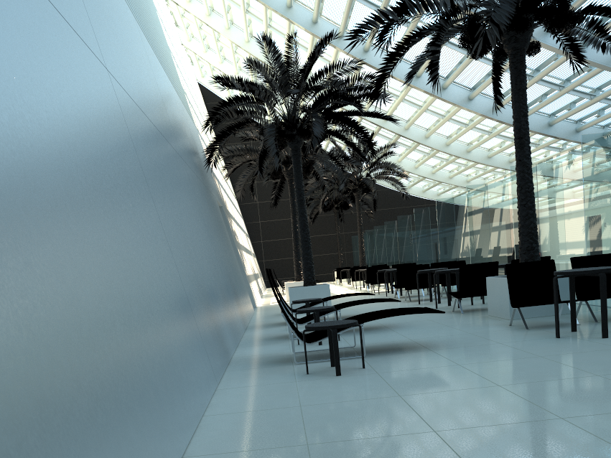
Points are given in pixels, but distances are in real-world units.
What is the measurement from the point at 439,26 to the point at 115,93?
4.99 meters

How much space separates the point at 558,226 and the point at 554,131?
1164cm

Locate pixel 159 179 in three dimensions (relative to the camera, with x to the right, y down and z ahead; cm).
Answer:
(-167, -55, 733)

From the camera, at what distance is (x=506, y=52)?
34.5 feet

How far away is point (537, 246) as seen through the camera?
33.4 feet

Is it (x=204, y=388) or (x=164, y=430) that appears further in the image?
(x=204, y=388)

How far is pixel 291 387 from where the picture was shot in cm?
581

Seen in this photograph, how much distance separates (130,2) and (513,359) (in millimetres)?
9247

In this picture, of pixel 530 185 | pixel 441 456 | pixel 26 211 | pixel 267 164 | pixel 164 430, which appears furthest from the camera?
pixel 267 164

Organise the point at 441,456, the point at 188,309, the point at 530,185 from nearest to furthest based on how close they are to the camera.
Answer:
the point at 441,456 < the point at 188,309 < the point at 530,185

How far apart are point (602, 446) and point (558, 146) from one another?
24725 millimetres

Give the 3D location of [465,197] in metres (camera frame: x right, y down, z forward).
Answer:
(4.25, -0.79, 17.22)

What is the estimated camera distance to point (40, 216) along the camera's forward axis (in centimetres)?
288

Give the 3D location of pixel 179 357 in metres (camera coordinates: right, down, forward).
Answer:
(-0.99, 1.00, 4.81)

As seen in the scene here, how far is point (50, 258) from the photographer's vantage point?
280 centimetres

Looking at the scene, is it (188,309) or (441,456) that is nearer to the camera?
(441,456)

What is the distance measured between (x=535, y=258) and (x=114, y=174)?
735cm

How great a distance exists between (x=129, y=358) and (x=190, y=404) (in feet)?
4.30

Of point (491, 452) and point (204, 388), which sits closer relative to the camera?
point (491, 452)

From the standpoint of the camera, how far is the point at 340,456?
3520 mm

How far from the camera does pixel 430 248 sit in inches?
830

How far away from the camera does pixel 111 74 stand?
659 centimetres

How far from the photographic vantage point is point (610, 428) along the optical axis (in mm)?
3590
